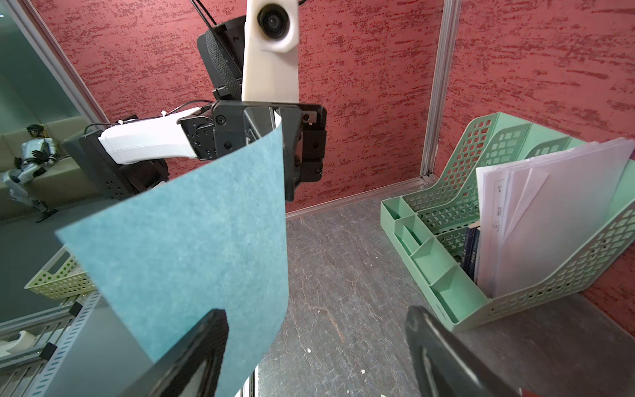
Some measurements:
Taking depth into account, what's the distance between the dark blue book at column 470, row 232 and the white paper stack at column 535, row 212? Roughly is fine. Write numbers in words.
Ten centimetres.
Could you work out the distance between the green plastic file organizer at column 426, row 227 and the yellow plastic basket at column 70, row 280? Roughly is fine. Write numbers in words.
One hundred two centimetres.
